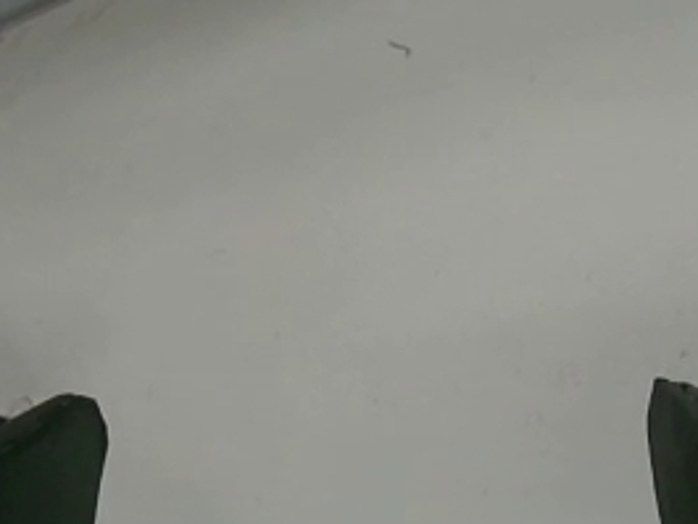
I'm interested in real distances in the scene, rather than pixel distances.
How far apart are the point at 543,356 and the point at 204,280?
0.751 feet

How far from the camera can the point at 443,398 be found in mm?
460

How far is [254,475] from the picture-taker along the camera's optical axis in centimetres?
50.8

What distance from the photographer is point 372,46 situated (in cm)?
59.9

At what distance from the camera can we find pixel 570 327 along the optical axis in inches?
17.20

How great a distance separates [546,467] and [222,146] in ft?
1.03

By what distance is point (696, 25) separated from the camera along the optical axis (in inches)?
18.37

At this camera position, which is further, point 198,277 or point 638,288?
point 198,277

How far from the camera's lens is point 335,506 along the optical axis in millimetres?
469

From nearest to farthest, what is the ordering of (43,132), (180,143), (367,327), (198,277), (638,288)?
1. (638,288)
2. (367,327)
3. (198,277)
4. (180,143)
5. (43,132)

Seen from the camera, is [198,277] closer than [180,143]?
Yes

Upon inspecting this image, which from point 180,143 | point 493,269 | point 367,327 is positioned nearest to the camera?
point 493,269

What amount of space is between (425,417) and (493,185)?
0.382 ft

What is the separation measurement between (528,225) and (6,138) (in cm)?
49.1

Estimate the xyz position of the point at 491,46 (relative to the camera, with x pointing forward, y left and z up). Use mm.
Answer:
(540, -74, 112)

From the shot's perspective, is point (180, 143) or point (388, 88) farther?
point (180, 143)

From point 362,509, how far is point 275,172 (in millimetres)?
218

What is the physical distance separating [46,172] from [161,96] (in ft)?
0.37

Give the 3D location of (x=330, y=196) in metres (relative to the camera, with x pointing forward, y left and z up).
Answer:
(0.563, 0.009, 0.035)

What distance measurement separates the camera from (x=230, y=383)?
545 mm

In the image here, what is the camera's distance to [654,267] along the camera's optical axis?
0.42 meters

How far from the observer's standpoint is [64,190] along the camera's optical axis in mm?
728

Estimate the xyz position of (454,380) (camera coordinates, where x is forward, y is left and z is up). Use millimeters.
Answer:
(460, -47, -53)
